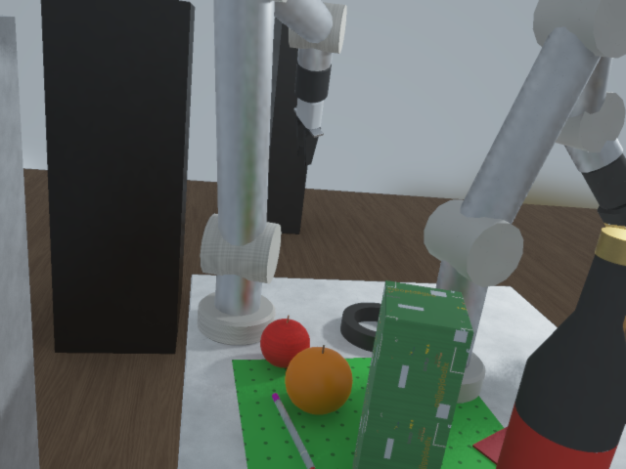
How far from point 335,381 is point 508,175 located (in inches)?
11.69

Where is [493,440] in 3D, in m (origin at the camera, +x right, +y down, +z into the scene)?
(0.202, 0.230, 0.629)

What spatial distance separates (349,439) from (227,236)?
0.287 meters

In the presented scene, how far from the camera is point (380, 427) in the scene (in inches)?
18.41

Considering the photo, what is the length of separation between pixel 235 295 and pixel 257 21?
352mm

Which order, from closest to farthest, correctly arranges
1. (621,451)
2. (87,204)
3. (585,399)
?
(585,399) → (621,451) → (87,204)

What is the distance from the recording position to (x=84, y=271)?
219.8cm

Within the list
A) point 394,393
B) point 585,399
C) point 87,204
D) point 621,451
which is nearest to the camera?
point 585,399

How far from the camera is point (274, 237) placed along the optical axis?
738mm

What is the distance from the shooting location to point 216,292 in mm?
770

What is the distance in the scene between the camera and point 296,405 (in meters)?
0.626

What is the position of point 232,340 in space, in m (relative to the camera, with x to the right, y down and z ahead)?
(-0.107, 0.141, 0.748)

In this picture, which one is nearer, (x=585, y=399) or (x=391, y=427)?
(x=585, y=399)

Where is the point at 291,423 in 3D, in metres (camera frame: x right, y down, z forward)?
(-0.023, 0.205, 0.607)

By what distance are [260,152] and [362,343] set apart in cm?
30.7

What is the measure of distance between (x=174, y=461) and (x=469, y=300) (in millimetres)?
1471

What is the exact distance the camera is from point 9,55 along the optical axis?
2.523 feet

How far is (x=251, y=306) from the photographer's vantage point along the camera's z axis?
2.512 feet

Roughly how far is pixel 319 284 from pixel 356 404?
33.0cm

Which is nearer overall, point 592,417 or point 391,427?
point 592,417

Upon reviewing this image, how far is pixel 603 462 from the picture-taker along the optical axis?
0.405 metres

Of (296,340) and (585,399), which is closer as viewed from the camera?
(585,399)

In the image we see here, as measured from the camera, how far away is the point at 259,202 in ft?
2.288
